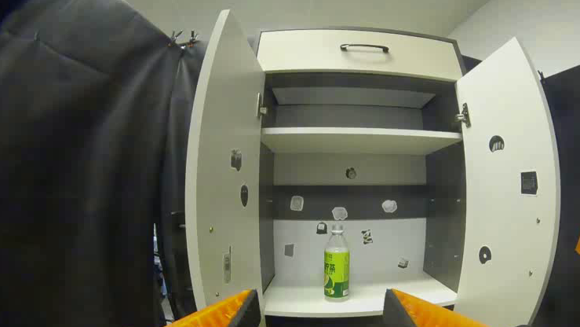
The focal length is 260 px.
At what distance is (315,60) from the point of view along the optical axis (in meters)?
0.523

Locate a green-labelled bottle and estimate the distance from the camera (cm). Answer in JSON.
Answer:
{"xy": [336, 267], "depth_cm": 50.9}

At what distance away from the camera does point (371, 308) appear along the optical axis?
452 millimetres

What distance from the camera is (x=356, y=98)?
0.697 meters

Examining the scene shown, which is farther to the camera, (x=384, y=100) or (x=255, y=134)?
(x=384, y=100)

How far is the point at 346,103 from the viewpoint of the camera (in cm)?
74.3

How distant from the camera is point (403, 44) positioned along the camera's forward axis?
50.2 cm

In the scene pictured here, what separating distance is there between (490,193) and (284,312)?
50.9 cm

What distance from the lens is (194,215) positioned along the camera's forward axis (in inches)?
9.84

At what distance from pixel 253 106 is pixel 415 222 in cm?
60.4

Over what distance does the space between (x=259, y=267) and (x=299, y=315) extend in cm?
15.5

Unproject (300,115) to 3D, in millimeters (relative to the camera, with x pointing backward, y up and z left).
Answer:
(-770, 171, -29)

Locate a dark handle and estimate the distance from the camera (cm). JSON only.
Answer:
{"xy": [363, 47], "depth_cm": 51.2}

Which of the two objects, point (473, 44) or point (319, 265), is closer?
point (319, 265)

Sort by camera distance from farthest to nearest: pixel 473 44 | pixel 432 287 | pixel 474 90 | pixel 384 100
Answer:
pixel 473 44 > pixel 384 100 > pixel 432 287 > pixel 474 90

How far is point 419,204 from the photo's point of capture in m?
0.693

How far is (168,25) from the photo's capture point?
1791 millimetres

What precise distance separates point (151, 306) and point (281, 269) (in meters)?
0.519

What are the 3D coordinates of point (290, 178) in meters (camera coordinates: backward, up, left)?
(-0.753, -0.049, -0.002)
